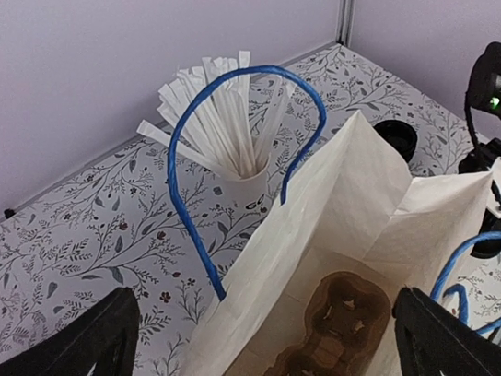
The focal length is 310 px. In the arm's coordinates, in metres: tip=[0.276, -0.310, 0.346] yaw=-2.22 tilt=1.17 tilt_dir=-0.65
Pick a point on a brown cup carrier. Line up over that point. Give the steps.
Brown cup carrier: at (348, 311)
Going straight down, the gripper lands at: (267, 362)
Gap right in the image ≈ 0.113 m
Gap up in the image ≈ 0.067 m
Image right, in the arm's axes = (cos(yaw), sin(yaw)) = (cos(-2.22), sin(-2.22)) = (-0.605, -0.797)
Image up, in the arm's axes = (-sin(yaw), cos(yaw)) = (0.797, -0.605)
Move = gap right · image right + gap up · image up = 0.113 · (-0.605, -0.797) + 0.067 · (0.797, -0.605) = (-0.015, -0.131) m
New position = tip + move = (0.276, -0.310) + (-0.015, -0.131) = (0.261, -0.441) m
Distance to move = √((-0.015)² + (-0.131)²) = 0.132 m
Already lined up (within 0.02 m)? 0.132 ≥ 0.02, so no
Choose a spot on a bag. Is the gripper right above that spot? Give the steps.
Bag: at (356, 215)
Going straight down, the gripper lands at: (267, 362)
Gap right in the image ≈ 0.096 m
Gap up in the image ≈ 0.137 m
Image right, in the arm's axes = (cos(yaw), sin(yaw)) = (cos(-2.22), sin(-2.22)) = (-0.605, -0.797)
Image up, in the arm's axes = (-sin(yaw), cos(yaw)) = (0.797, -0.605)
Move = gap right · image right + gap up · image up = 0.096 · (-0.605, -0.797) + 0.137 · (0.797, -0.605) = (0.051, -0.159) m
New position = tip + move = (0.276, -0.310) + (0.051, -0.159) = (0.327, -0.469) m
Distance to move = √(0.051² + (-0.159)²) = 0.167 m
Lined up (within 0.02 m)? 0.167 ≥ 0.02, so no
